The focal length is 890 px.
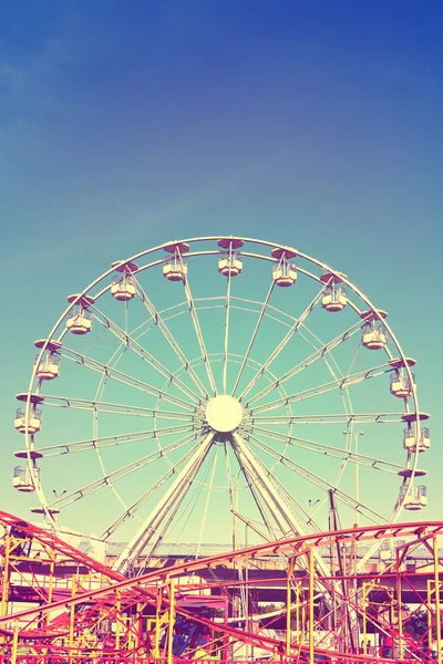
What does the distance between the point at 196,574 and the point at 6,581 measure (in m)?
20.2

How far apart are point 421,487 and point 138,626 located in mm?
13404

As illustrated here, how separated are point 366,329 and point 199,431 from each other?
8923 millimetres

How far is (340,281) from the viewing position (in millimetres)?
40469

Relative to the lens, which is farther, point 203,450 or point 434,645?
point 434,645

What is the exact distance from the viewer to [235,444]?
3788 centimetres

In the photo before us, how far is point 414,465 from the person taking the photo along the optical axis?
39.1m

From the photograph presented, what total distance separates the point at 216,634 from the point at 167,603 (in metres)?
11.5

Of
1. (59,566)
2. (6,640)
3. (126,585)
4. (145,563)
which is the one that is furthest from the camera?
(59,566)

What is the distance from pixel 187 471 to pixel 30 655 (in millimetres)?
13144

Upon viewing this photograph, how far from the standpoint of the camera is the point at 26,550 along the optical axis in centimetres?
4766

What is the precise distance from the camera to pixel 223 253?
133ft

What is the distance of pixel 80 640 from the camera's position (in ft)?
105

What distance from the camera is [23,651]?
43594 mm

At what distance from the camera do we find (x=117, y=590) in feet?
88.0

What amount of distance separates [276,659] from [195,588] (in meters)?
6.88

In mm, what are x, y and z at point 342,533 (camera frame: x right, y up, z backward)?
(3251, -5419, -23812)

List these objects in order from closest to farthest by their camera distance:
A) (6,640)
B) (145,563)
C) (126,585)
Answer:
(126,585) → (6,640) → (145,563)

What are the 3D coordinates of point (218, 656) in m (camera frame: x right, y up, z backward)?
(-0.12, -14.51, -39.66)

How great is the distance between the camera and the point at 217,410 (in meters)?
38.0

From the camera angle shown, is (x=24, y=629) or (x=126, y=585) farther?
(x=24, y=629)

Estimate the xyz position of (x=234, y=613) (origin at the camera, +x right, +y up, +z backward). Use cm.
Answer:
(81, -1785, -5625)

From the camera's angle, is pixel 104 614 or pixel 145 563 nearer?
pixel 104 614
